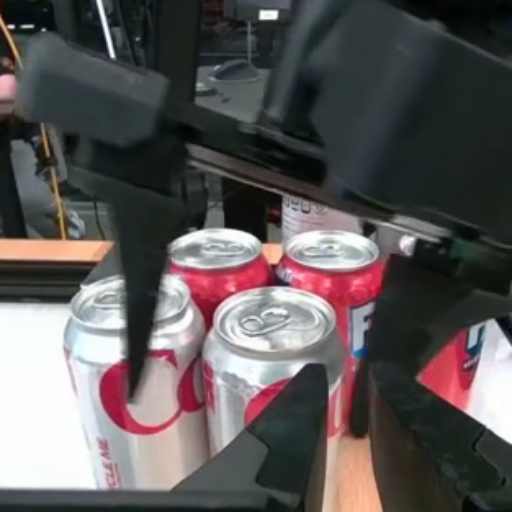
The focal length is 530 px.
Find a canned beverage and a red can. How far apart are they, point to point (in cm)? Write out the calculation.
Canned beverage: at (146, 434), depth ≈ 22.6 cm
Red can: at (218, 262), depth ≈ 28.8 cm
Difference in the image plane ≈ 8.0 cm
Depth difference = 28.8 - 22.6 = 6.2 cm
Distance = √(difference in the image plane² + depth difference²) = √(8.0² + 6.2²) = 10.1 cm
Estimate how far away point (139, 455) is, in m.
0.230
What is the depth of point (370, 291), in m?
0.293
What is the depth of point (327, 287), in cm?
28.5
